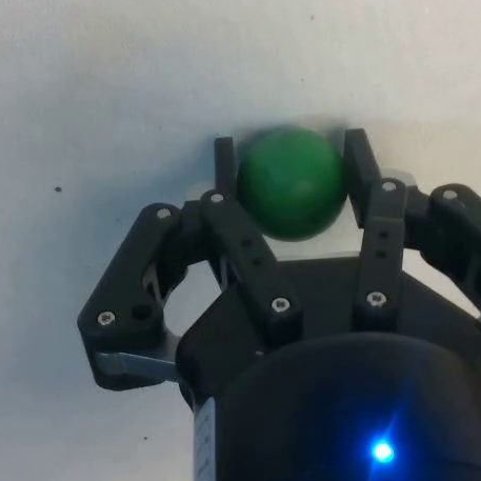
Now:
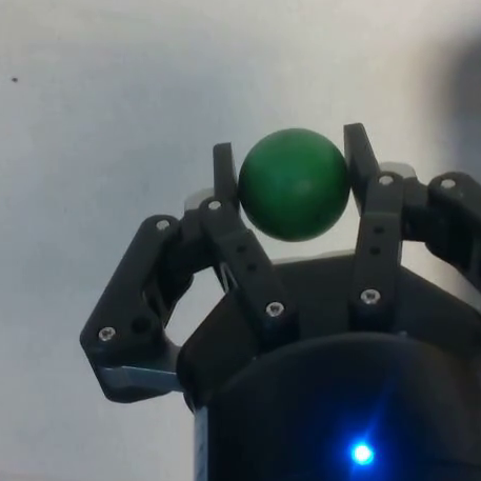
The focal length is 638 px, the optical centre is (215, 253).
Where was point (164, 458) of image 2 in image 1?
out of view
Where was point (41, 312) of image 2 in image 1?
[51, 434]
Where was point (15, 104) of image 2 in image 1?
[54, 216]
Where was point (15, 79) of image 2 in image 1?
[58, 189]
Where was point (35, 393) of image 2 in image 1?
out of view
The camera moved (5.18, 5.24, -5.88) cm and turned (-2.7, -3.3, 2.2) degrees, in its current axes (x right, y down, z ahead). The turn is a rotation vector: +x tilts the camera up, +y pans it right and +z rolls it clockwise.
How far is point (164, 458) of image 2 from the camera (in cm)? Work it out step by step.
Match in image 1: out of view, so can't triangulate
Depth ≈ 59.4 cm
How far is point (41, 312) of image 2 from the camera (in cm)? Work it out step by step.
Match in image 1: (51, 434)
Lens distortion: small
With the camera's turn undone = (51, 434) rotated by (2.7, 3.3, -2.2) degrees = (98, 405)
Shift in y = 405 - 312 = 93 px
Pixels from centre = 405 - 253 = 152 px
Depth = (focal length × move down - pixels from centre × move ahead) / shift = (638 × 5.24 - 152 × (-5.88)) / 93 = (3343.12 - (-893.76)) / 93 = 4236.88 / 93 = 45.6 cm
